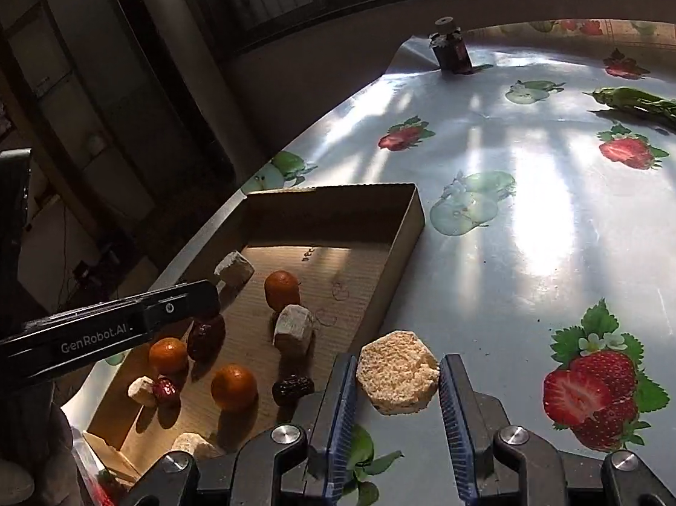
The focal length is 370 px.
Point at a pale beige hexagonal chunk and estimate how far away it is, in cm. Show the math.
Location: (397, 379)
Edge pixels: (366, 393), (433, 355)
Size in the image = √((433 - 366)² + (393 - 355)²) = 77 px
Physical size ≈ 2.6 cm
Depth = focal length · physical size / size in the image = 370 · 2.6 / 77 = 12.5 cm
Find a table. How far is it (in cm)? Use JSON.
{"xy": [581, 237], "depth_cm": 25.1}
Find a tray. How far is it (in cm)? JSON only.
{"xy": [394, 261], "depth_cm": 26.0}
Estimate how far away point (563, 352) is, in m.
0.199
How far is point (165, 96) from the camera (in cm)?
151.1
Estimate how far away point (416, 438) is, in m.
0.192
